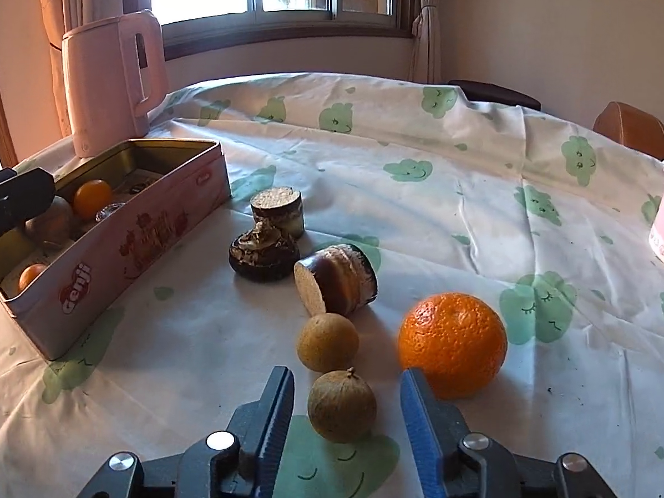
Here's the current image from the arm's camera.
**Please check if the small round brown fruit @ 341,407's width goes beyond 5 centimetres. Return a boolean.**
false

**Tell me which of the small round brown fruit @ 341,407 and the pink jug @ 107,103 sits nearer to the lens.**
small round brown fruit

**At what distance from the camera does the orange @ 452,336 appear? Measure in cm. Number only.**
12.3

